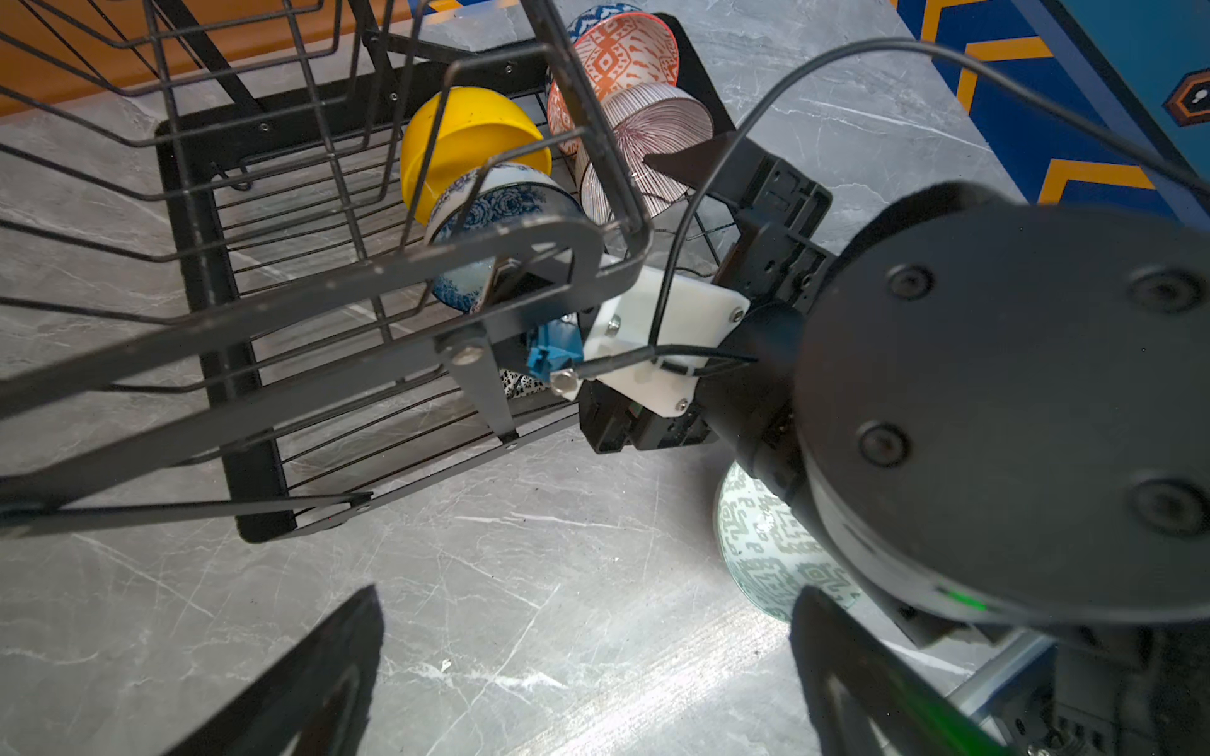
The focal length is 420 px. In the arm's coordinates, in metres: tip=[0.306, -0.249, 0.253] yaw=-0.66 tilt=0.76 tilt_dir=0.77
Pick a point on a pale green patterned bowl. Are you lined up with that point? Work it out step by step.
Pale green patterned bowl: at (775, 557)
Spot straight below the gripper: (545, 537)
Error right in the picture: about 0.180 m
Error up in the picture: about -0.016 m
Picture right, in the arm's axes = (cos(yaw), sin(yaw)) = (cos(-0.66), sin(-0.66)) = (0.790, -0.613)
Picture up, in the arm's axes = (-sin(yaw), cos(yaw)) = (0.613, 0.790)
Move = error right * picture right + error up * picture up = 0.180 * (0.790, -0.613) + (-0.016) * (0.613, 0.790) = (0.132, -0.123) m
New position = tip + move = (0.306, -0.249) + (0.132, -0.123) = (0.438, -0.372) m
Length of the move = sqrt(0.132^2 + (-0.123)^2) = 0.180 m
Lined up (within 0.02 m)? 0.180 >= 0.02, so no
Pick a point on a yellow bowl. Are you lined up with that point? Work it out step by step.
Yellow bowl: at (489, 127)
Spot straight below the gripper: (545, 537)
Error right in the picture: about -0.046 m
Error up in the picture: about 0.239 m
Picture right, in the arm's axes = (cos(yaw), sin(yaw)) = (cos(-0.66), sin(-0.66)) = (0.790, -0.613)
Picture up, in the arm's axes = (-sin(yaw), cos(yaw)) = (0.613, 0.790)
Move = error right * picture right + error up * picture up = -0.046 * (0.790, -0.613) + 0.239 * (0.613, 0.790) = (0.110, 0.217) m
New position = tip + move = (0.306, -0.249) + (0.110, 0.217) = (0.416, -0.032) m
Length of the move = sqrt(0.110^2 + 0.217^2) = 0.243 m
Lined up (within 0.02 m)? 0.243 >= 0.02, so no
